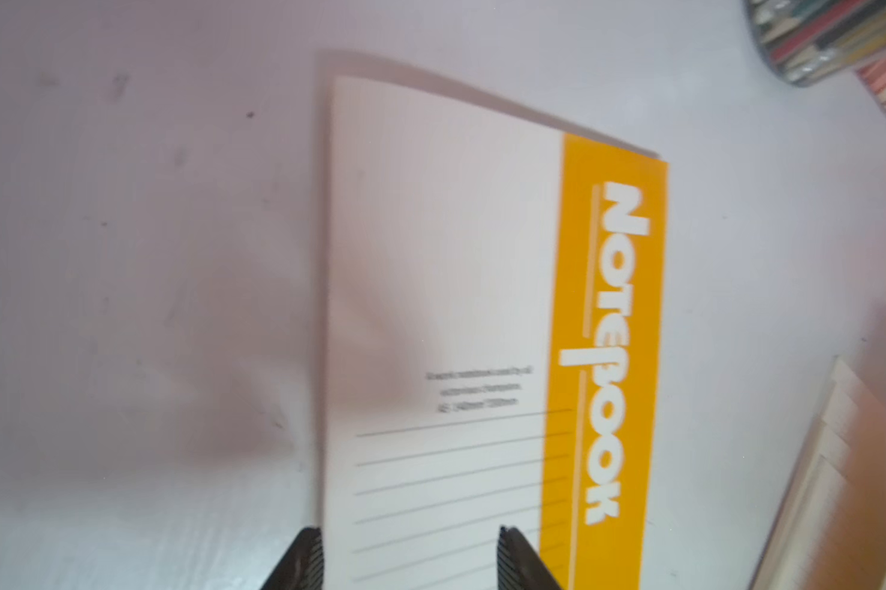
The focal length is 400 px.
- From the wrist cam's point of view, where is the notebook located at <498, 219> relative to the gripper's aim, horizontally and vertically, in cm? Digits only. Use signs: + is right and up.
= 3.1, 5.6
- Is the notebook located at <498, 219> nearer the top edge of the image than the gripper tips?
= yes
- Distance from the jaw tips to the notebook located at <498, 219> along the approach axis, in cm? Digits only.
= 7.5
